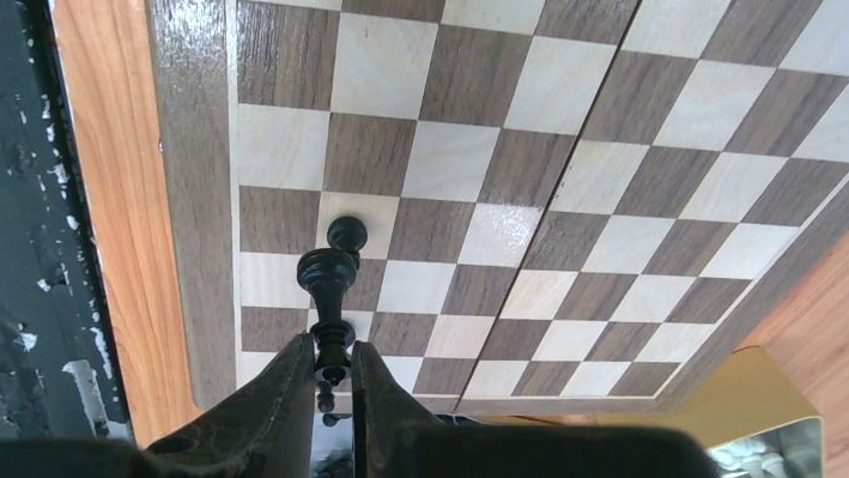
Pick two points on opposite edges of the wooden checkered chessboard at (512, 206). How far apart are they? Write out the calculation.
Real size ≈ 24.3 cm
Opposite edges: (232, 206), (824, 206)
Apparent size = 824 - 232 = 592 px
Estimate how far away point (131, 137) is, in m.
0.196
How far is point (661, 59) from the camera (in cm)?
16.5
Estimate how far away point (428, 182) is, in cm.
19.0
